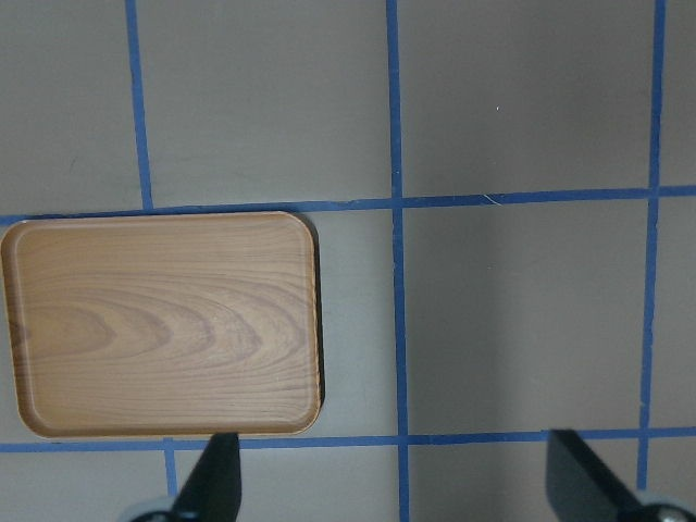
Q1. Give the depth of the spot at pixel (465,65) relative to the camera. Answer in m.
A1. 0.467

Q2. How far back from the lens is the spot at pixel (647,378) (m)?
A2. 0.500

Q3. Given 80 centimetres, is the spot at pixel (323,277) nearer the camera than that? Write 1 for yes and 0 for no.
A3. 1

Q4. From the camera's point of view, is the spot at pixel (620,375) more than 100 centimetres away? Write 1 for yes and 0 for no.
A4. 0

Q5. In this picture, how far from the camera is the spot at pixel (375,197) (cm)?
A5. 48.6

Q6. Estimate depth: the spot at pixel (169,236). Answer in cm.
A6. 49.4

